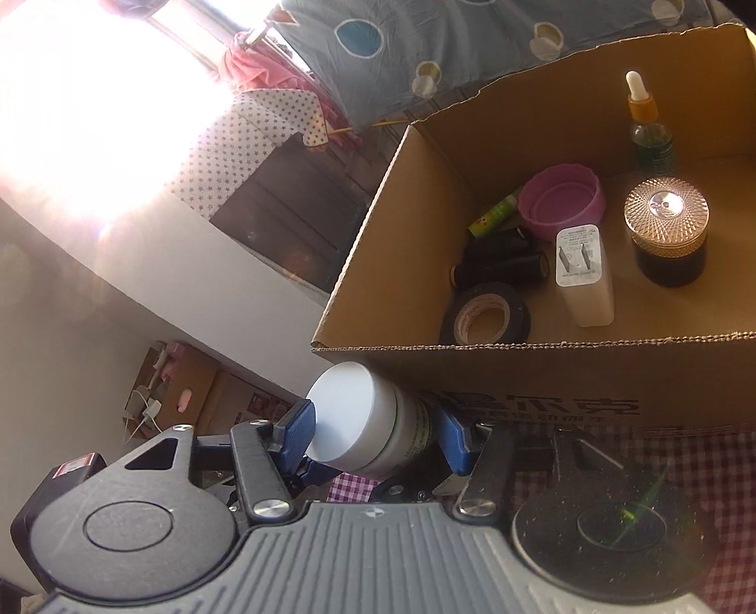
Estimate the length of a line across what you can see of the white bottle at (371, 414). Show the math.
Actual size: about 3.9 cm
Endpoints: (337, 469), (391, 383)
Size in the image = sqrt((391 - 337)^2 + (469 - 383)^2) = 102 px
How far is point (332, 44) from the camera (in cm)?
114.9
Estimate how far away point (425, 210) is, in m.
0.243
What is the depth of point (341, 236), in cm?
119.4
